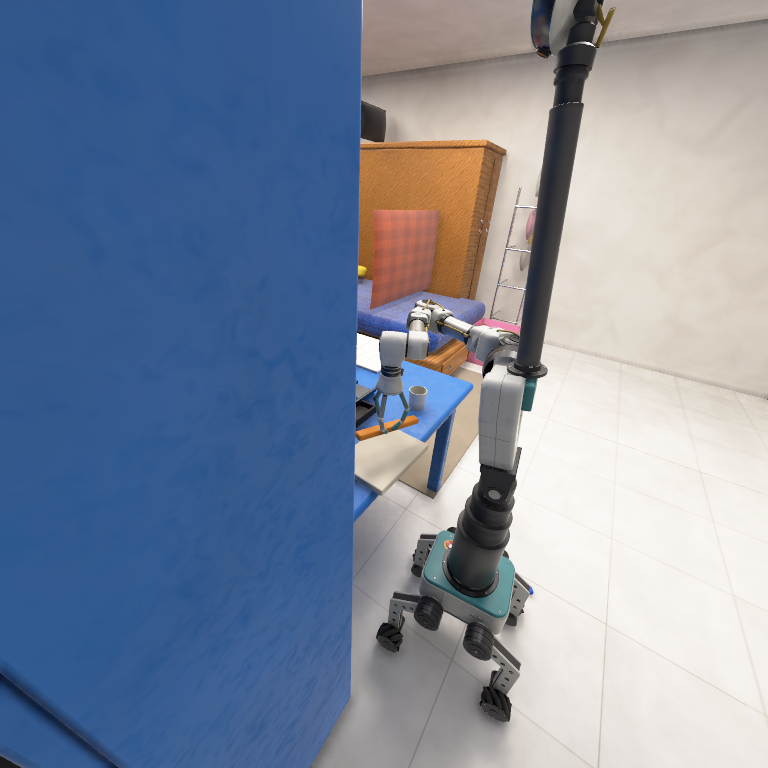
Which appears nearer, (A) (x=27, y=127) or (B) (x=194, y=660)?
(A) (x=27, y=127)

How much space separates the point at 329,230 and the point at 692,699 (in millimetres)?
1969

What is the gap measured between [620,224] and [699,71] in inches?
46.03

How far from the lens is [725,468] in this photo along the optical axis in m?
2.312

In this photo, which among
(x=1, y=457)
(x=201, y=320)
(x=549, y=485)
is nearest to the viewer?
(x=1, y=457)

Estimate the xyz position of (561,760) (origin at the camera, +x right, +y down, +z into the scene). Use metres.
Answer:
(0.569, 1.206, 1.043)

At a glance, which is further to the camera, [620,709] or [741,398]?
[741,398]

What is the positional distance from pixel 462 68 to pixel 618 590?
4.894m

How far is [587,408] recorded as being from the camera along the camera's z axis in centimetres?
290.3

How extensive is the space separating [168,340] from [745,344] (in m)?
4.734

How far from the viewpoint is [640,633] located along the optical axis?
137.2 cm

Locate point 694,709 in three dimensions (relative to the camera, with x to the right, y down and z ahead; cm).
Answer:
(111.6, 117.0, 117.0)

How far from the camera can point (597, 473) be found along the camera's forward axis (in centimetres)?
219.3

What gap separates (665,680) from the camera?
4.063ft

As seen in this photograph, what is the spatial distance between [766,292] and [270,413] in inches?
179.03

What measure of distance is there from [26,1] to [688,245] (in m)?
4.458

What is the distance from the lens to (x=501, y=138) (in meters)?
3.629

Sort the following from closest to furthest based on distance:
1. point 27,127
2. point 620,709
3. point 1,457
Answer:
point 27,127, point 1,457, point 620,709

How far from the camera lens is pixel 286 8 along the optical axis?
250mm

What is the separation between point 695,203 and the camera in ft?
9.868

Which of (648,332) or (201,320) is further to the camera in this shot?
(648,332)

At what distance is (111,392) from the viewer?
0.771 ft

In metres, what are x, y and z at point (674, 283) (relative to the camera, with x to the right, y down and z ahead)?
(2.942, -1.018, 3.299)
